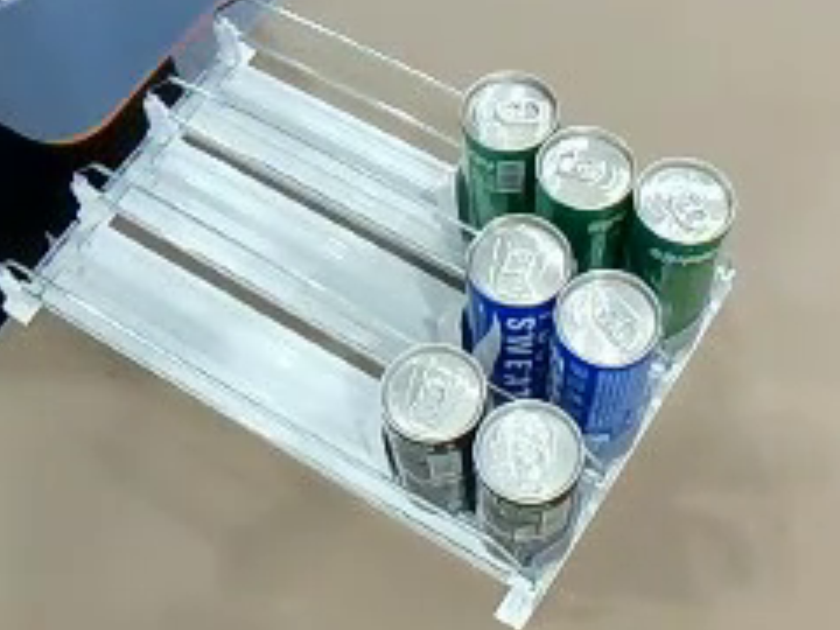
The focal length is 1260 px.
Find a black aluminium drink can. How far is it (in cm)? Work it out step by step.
Pixel: (432, 383)
Endpoints: (386, 427), (474, 427)
Apparent size = 474 - 386 = 88 px
Physical size ~ 4.2 cm
Distance from the camera = focal length * physical size / apparent size = 1260 * 4.2 / 88 = 60.1 cm
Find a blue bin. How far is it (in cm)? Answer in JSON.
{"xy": [22, 64], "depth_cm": 51.6}
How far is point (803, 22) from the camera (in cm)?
83.4
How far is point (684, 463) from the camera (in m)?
0.717
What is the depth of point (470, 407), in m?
0.595
